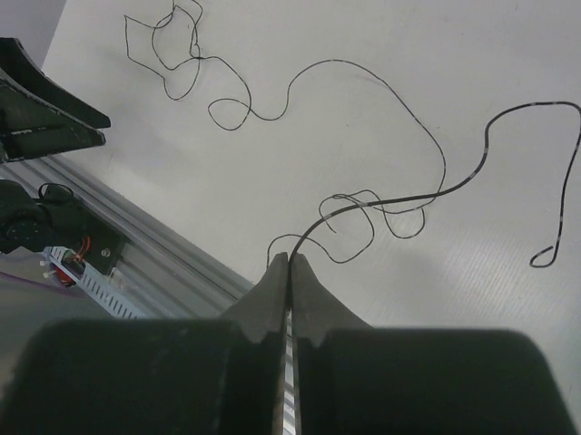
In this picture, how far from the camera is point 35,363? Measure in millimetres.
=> Roughly 31 millimetres.
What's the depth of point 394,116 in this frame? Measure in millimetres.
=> The camera is 401 millimetres from point 394,116.
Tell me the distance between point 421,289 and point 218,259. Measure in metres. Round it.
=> roughly 0.26 metres
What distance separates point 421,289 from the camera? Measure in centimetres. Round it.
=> Estimated at 38 centimetres.
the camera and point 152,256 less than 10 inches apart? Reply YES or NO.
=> NO
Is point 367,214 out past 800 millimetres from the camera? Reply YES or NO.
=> NO
